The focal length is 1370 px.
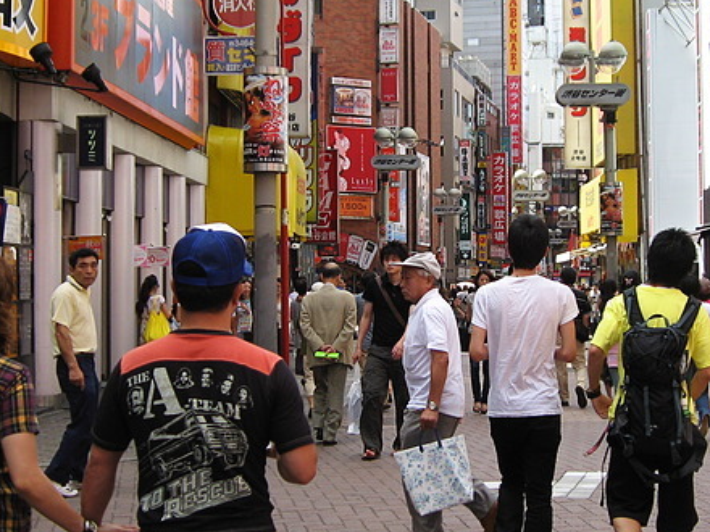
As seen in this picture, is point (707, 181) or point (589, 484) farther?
point (707, 181)

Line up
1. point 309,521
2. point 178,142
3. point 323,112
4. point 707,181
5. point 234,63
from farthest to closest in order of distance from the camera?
point 323,112 > point 707,181 > point 178,142 > point 234,63 > point 309,521

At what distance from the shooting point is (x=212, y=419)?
3765 mm

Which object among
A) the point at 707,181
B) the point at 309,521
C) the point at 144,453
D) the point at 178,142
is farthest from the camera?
the point at 707,181

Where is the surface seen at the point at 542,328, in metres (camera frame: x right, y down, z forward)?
(0.95, 0.31, 6.89)

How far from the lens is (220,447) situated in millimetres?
3757

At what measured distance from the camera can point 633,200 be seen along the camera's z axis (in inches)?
2068

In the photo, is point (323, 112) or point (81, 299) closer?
point (81, 299)

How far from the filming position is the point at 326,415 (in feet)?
44.8

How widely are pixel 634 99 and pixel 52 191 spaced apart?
138ft

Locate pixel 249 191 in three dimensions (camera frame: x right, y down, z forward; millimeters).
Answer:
(-2347, -1672, 30649)

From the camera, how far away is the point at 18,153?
1755 centimetres

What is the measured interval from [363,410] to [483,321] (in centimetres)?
560

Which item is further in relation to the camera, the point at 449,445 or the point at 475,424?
the point at 475,424

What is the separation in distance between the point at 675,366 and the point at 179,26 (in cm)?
2021

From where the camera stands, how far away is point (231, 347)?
3.84 metres

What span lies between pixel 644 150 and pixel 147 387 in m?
51.9

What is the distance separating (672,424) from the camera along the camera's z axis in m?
6.36

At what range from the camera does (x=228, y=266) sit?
12.8 ft

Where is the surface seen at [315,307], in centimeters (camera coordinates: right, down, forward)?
(-39, 41, 1365)

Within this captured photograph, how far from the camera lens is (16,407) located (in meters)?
3.86

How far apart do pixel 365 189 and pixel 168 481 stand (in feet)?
195

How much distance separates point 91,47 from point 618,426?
1329 centimetres
